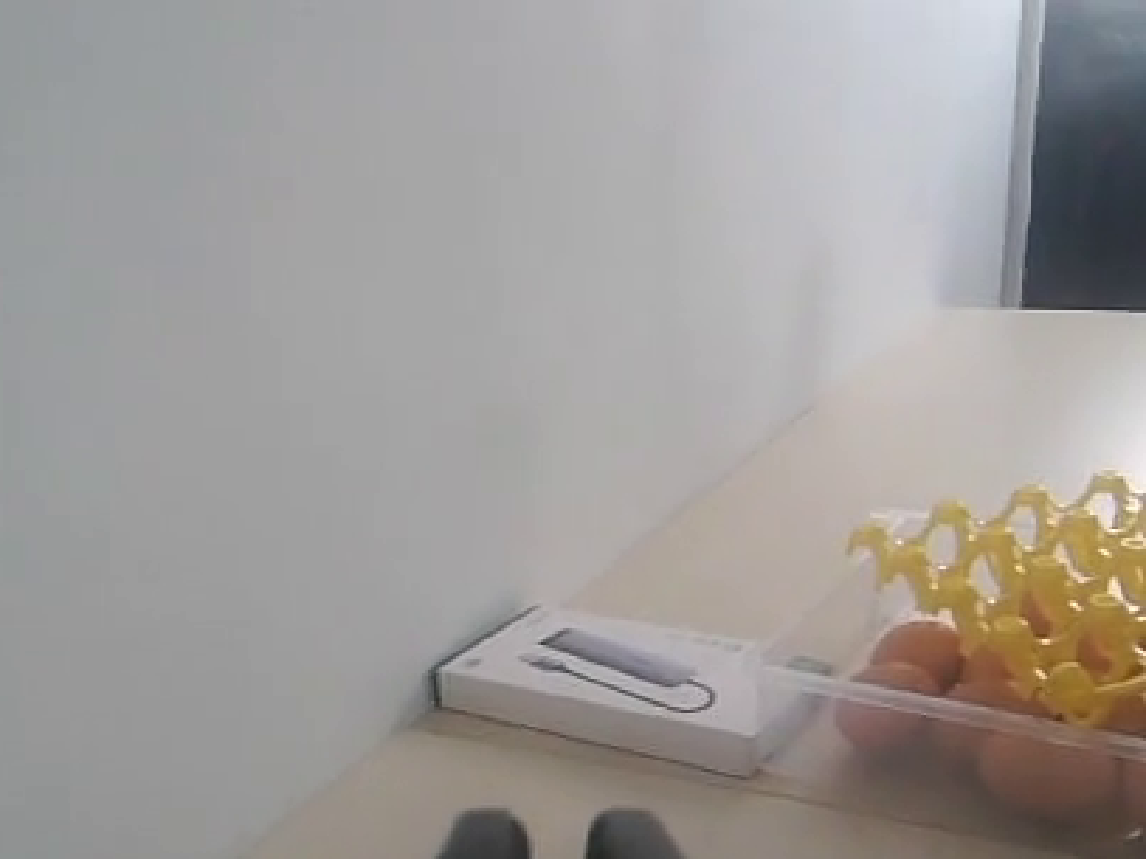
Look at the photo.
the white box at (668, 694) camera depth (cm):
63
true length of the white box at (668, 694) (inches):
6
